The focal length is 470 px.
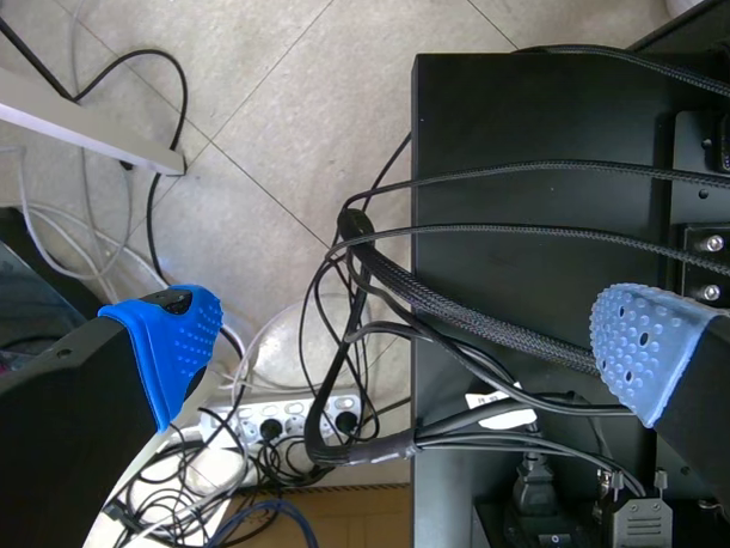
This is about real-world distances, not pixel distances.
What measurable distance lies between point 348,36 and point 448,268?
61.6cm

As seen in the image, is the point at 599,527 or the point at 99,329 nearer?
the point at 99,329

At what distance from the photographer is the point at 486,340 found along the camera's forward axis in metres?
0.304

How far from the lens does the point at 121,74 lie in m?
0.792

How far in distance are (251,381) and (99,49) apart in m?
0.615

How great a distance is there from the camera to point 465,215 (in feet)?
1.000

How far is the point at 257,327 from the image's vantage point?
0.830 m

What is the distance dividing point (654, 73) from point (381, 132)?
0.537 m

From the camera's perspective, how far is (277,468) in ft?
2.713

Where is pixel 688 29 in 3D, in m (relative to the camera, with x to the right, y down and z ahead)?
(0.219, -0.166, 0.317)

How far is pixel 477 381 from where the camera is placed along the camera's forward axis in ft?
1.021

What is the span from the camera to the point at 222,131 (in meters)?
0.798

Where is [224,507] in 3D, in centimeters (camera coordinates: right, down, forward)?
(-25.3, 42.0, 83.0)

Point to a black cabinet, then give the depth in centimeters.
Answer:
[557,108], 29.5 centimeters

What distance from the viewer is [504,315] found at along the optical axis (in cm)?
31.1

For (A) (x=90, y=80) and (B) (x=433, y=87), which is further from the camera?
(A) (x=90, y=80)
